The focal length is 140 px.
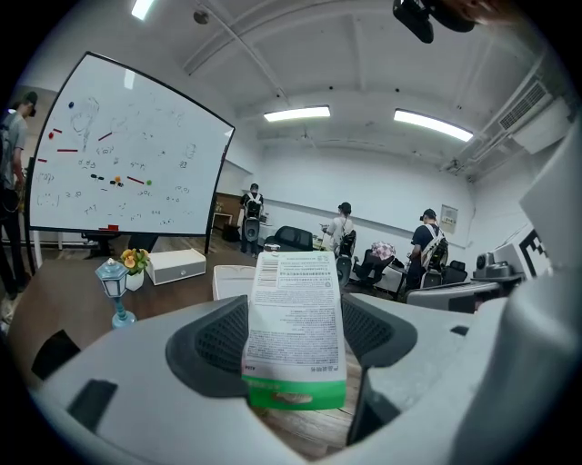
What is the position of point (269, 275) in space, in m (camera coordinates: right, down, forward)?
(-0.018, 0.035, 0.102)

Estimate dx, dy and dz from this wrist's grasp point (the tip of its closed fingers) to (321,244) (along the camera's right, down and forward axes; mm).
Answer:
(579, 245, 2668)

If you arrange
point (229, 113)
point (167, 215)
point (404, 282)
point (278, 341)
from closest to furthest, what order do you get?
point (278, 341)
point (167, 215)
point (404, 282)
point (229, 113)

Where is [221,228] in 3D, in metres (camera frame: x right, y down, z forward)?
(-2.406, -0.065, 4.311)

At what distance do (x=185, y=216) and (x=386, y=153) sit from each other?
142.48 inches

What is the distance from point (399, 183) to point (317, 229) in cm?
208.2

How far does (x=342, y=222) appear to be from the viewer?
2.084 m

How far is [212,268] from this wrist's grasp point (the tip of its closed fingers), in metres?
0.711

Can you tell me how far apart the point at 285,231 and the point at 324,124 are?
108.23 inches

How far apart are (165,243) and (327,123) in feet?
14.038

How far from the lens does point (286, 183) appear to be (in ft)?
11.434

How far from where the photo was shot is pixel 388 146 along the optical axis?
2.215m

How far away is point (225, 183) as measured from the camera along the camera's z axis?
12.691 feet

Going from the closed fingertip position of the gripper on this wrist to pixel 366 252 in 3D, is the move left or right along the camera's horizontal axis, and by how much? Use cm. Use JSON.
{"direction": "right", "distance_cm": 124.5}

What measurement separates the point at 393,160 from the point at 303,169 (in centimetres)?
211.9

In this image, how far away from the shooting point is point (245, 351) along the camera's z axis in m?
0.071

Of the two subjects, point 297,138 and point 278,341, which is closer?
point 278,341

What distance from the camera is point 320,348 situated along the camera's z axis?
7.2 cm

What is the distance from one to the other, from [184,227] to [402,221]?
3409 millimetres

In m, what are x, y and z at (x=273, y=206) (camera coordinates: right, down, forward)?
(-0.542, -0.657, 3.721)

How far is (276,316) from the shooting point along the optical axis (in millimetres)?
86

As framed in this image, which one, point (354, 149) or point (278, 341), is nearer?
point (278, 341)

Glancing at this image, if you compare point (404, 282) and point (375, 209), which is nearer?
point (404, 282)

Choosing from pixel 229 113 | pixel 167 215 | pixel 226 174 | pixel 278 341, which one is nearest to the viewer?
pixel 278 341

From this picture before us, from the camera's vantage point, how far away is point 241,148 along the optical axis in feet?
10.446

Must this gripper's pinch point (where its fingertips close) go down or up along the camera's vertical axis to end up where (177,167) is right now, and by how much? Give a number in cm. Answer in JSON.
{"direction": "up", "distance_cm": 43.9}

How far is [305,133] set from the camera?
8.725 feet
